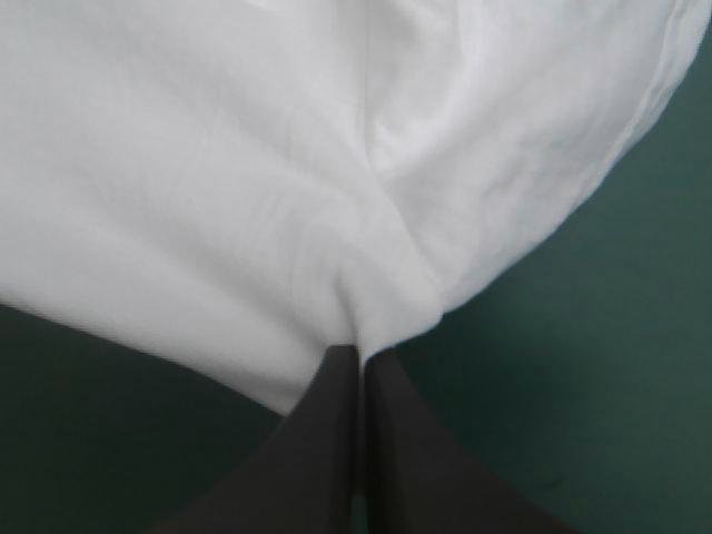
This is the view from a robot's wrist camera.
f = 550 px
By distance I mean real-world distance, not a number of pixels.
Between the spot at pixel column 516, row 185 and the spot at pixel column 573, row 104, the distance is 29 millimeters.
Between the spot at pixel column 392, row 391 and the spot at pixel column 606, row 88, the lens is nearest to the spot at pixel column 392, row 391.
The range from the camera to the spot at pixel column 573, row 104 is 165 millimeters.
The straight-line distance between the spot at pixel column 648, row 429 and the spot at pixel column 392, row 391 is 116 millimeters.
Of the spot at pixel column 43, row 511 and the spot at pixel column 648, row 429, the one sitting further away is the spot at pixel column 43, row 511.
